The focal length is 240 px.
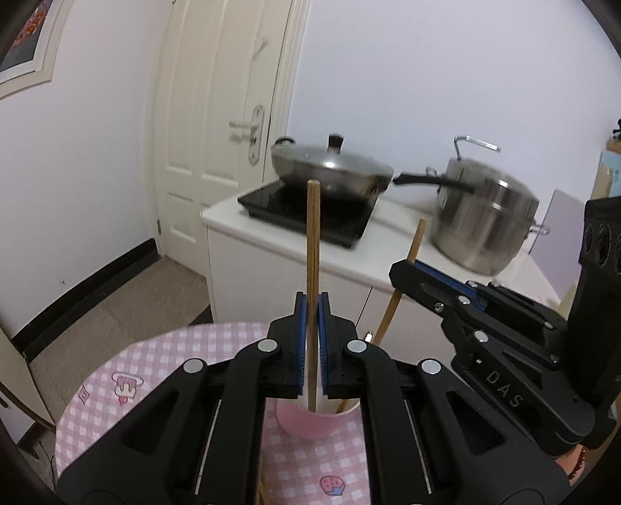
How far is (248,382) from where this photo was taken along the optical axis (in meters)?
0.059

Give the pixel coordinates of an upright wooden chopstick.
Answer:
(313, 241)

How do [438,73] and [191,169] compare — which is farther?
[191,169]

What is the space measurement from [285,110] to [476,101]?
693 millimetres

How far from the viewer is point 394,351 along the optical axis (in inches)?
18.24

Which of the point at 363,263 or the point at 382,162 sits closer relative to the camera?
the point at 363,263

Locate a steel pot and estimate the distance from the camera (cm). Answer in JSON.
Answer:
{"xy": [485, 225], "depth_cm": 42.9}

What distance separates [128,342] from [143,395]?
100.0cm

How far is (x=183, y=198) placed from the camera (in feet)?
3.950

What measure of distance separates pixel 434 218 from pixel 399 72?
507mm

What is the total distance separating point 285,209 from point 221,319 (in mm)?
391

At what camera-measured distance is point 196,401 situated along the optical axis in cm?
5.0

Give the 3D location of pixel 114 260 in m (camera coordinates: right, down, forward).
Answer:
(-1.301, 0.138, 1.175)

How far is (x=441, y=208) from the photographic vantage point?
0.525 metres

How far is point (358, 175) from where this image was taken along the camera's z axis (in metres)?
0.473

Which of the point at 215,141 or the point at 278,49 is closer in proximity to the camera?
the point at 278,49

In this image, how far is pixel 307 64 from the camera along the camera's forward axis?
0.708m

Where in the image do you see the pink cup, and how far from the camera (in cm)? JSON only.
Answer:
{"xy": [311, 425], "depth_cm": 17.5}

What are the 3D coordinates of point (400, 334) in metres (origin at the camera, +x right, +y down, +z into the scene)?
(0.178, 0.192, 0.439)

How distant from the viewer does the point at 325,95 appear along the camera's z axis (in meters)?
0.744

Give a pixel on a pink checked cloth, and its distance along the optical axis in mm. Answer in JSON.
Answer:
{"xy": [155, 369], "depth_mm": 243}

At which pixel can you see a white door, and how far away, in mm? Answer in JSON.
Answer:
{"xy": [217, 117], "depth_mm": 922}
